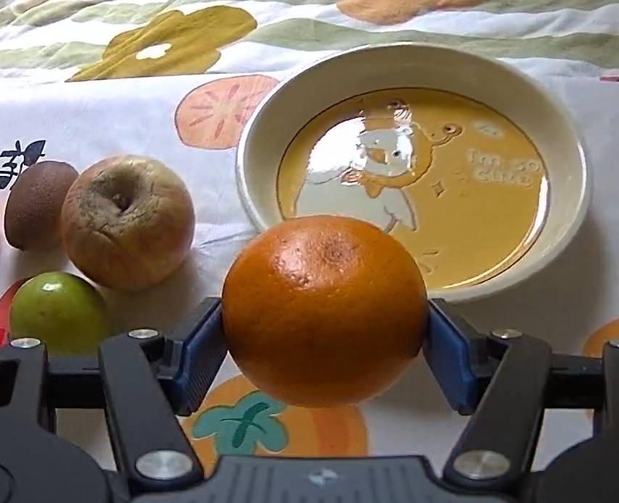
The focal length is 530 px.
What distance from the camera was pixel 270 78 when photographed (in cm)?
39.0

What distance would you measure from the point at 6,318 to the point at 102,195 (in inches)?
4.36

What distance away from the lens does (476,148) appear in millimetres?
316

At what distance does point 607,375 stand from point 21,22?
3.603 ft

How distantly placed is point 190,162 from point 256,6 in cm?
52.9

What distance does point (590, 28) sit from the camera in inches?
25.75

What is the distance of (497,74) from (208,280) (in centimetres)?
22.0

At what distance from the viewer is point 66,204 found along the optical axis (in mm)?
253

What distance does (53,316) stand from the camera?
0.23 m

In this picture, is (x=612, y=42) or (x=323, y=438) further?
(x=612, y=42)

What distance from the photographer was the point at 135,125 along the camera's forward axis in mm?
372

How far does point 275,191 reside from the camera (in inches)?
12.04

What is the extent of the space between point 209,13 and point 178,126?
0.50 meters

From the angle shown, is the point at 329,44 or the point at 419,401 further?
the point at 329,44

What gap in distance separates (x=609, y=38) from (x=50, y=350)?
760mm

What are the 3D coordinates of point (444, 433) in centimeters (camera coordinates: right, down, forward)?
(6.0, 8.3, 22.9)

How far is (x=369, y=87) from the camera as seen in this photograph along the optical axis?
35.0 cm

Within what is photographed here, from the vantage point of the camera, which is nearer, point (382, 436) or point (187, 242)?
point (382, 436)

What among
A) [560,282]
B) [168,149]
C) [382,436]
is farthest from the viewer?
[168,149]

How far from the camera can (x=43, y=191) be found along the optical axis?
0.30 m

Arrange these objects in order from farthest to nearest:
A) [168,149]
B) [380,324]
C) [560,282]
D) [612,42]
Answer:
[612,42], [168,149], [560,282], [380,324]

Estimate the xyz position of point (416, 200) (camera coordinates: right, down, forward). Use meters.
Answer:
(0.060, -0.028, 0.299)

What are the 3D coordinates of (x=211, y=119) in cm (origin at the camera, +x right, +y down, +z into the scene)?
(-6.9, -9.2, 36.5)
